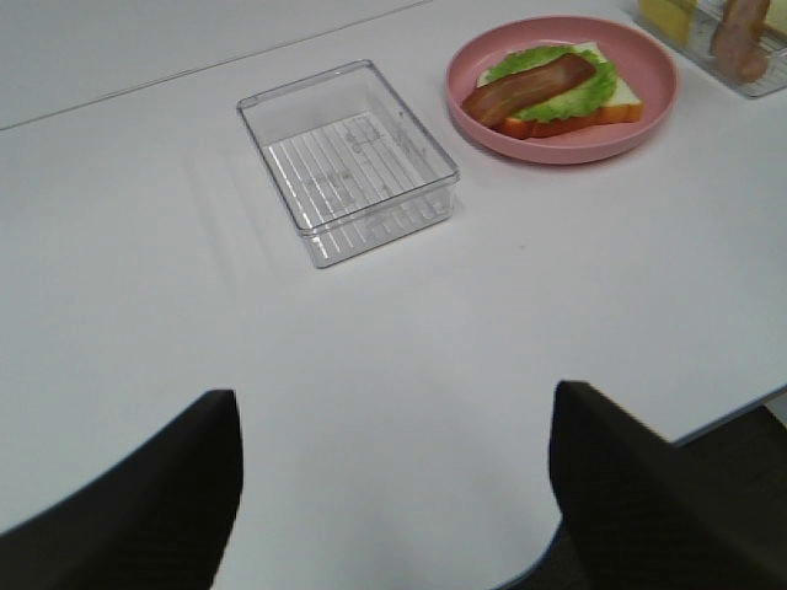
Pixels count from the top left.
Question: Compute the real length of the bacon strip located at 490,103. In mm, please.
Answer: 119 millimeters

Question: What depth would a depth sensor at the camera report for the bacon strip located at 490,103? In mm, please.
Answer: 544 millimeters

